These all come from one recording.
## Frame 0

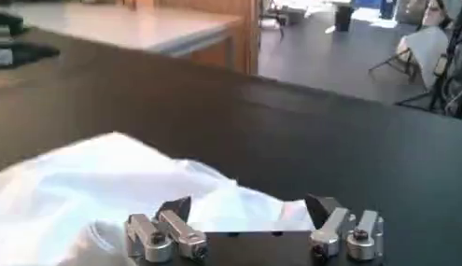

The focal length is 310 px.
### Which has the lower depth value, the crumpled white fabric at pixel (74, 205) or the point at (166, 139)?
the crumpled white fabric at pixel (74, 205)

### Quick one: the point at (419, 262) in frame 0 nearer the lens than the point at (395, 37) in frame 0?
yes

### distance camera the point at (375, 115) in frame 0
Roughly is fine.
47 cm

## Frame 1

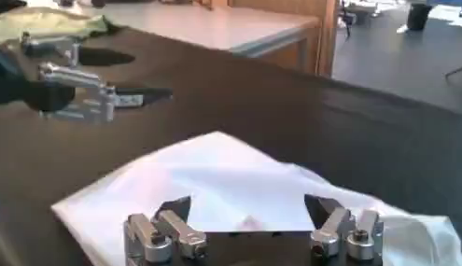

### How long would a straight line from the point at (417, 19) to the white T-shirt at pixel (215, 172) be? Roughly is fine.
519 cm

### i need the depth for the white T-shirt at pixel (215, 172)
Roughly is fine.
33 cm

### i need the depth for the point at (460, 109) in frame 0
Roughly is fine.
189 cm

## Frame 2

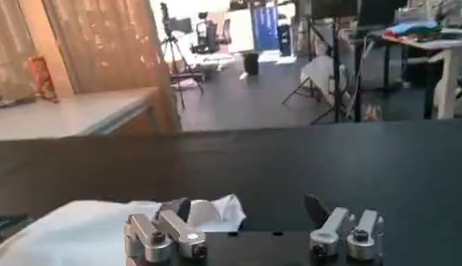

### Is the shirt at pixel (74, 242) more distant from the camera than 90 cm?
no

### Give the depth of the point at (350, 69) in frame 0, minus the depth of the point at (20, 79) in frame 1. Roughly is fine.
294 cm

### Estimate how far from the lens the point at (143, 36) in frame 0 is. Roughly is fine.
90 cm

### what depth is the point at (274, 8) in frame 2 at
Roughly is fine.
672 cm

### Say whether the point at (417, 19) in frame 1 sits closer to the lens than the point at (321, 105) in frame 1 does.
no

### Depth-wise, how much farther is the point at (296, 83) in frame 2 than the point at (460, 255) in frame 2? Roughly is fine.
402 cm

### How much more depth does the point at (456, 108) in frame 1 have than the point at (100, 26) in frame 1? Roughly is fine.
128 cm

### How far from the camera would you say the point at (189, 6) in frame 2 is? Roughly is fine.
658 cm

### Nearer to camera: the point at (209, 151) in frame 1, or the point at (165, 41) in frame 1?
the point at (209, 151) in frame 1

